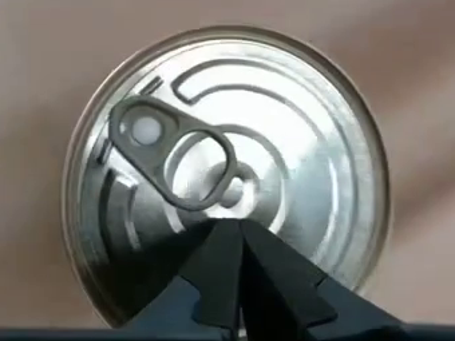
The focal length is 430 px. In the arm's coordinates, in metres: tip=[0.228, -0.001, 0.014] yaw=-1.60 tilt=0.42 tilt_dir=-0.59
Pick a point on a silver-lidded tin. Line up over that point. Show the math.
Silver-lidded tin: at (226, 177)
Where the gripper would land: (212, 226)
Error right in the picture ≈ 0.003 m
Error up in the picture ≈ 0.016 m
Picture right, in the arm's axes = (cos(yaw), sin(yaw)) = (cos(-1.60), sin(-1.60)) = (-0.029, -1.000)
Picture up, in the arm's axes = (-sin(yaw), cos(yaw)) = (1.000, -0.029)
Move = error right × picture right + error up × picture up = 0.003 × (-0.029, -1.000) + 0.016 × (1.000, -0.029) = (0.016, -0.003) m
Target = tip + move = (0.228, -0.001) + (0.016, -0.003) = (0.244, -0.004) m
Distance to move = √(0.016² + (-0.003)²) = 0.016 m
Lined up before moving (within 0.02 m)? 0.016 < 0.02, so yes
